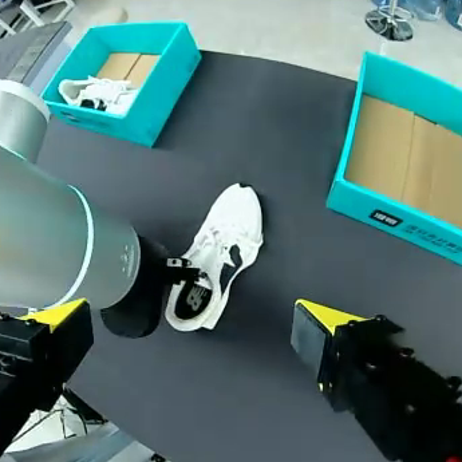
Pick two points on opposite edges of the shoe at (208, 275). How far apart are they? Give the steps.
True span ≈ 27.8 cm
Opposite edges: (176, 329), (256, 195)
Span in pixels = √((256 − 176)² + (329 − 195)²) = 156 px
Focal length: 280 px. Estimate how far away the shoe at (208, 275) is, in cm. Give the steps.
Depth = focal length × true span / span in pixels = 280 × 27.8 / 156 = 49.9 cm
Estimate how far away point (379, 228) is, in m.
0.452
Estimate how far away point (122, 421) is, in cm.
50.0
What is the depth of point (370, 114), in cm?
51.8
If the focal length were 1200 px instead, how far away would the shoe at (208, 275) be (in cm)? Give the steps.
Depth = focal length × true span / span in pixels = 1200 × 27.8 / 156 = 213.8 cm
